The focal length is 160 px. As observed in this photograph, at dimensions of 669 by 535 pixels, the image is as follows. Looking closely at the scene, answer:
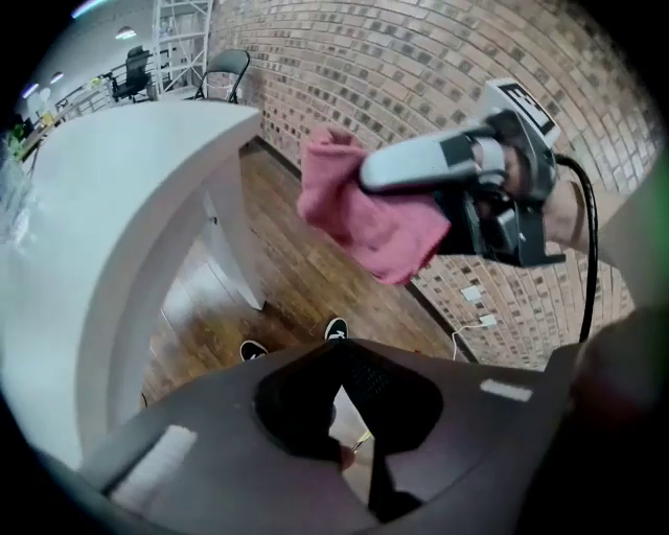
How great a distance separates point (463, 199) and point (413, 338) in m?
1.055

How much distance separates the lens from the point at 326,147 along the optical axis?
11.1 cm

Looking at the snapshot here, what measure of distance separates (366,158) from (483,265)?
85.5 cm

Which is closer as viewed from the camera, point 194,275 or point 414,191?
point 414,191

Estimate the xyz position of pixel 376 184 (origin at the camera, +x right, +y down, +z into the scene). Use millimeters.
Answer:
(30, -61, 111)

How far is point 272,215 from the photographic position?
909 mm

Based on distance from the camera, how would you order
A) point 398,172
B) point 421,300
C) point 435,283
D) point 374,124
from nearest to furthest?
point 398,172, point 374,124, point 435,283, point 421,300

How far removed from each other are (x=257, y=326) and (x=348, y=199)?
74.4cm

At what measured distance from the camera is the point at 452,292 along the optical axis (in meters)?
0.820

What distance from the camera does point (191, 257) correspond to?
647 millimetres

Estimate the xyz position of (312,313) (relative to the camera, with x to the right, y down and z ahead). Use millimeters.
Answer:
(-131, 254, 779)

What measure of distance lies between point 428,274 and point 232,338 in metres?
1.094

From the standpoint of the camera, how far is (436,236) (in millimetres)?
117

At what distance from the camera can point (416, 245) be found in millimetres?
123

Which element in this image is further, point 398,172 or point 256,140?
point 256,140

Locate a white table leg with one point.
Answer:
(236, 243)

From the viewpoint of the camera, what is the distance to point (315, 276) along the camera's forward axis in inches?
34.01

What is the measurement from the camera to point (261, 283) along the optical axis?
2.443ft
